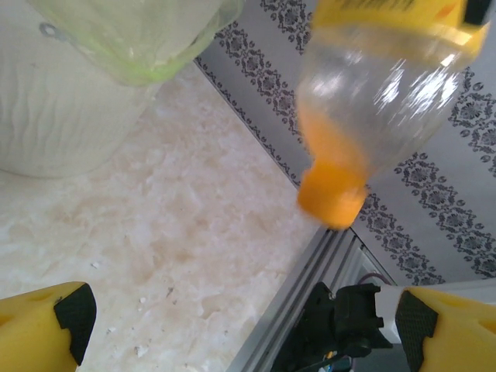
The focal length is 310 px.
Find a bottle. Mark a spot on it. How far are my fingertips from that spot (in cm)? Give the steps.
Where the fingertips would meet: at (245, 299), depth ≈ 9.4 cm
Bottle: at (384, 62), depth ≈ 10.7 cm
Forward = object depth - fingertip depth = 10.7 - 9.4 = 1.3 cm
Right of the fingertips ≈ 4.9 cm
Down from the fingertips ≈ -7.9 cm
Total distance = √(forward² + right² + down²) = √(1.3² + 4.9² + (-7.9)²) = 9.4 cm
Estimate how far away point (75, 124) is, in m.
0.301
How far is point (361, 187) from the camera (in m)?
0.139
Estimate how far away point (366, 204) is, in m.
0.701
